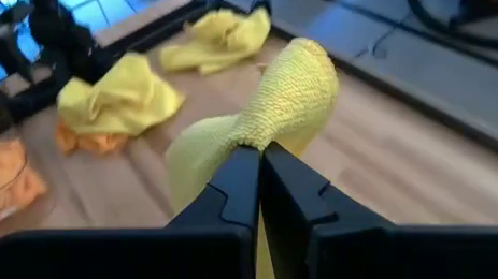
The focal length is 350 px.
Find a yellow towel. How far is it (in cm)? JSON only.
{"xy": [118, 106], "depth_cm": 63.0}
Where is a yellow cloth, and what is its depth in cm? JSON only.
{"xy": [230, 35], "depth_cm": 72.7}
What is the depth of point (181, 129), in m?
0.632
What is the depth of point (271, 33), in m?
0.795
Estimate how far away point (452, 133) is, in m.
0.535
